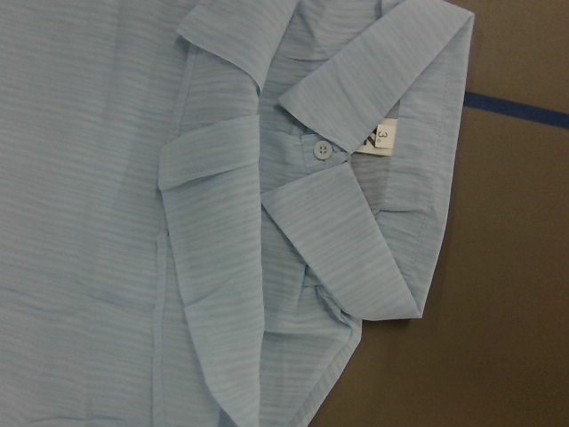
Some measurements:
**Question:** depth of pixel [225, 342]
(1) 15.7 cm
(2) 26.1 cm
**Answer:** 2

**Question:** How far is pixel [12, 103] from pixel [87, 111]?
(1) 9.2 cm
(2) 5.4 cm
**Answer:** 2

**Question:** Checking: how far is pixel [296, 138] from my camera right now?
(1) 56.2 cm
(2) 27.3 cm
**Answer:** 2

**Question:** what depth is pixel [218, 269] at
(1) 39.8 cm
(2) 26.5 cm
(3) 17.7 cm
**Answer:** 2

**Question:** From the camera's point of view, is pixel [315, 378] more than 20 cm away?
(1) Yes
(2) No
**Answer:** 1

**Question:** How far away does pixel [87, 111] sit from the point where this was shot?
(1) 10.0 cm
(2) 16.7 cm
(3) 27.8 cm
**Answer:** 3

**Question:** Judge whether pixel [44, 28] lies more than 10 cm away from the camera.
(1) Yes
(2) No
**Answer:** 1

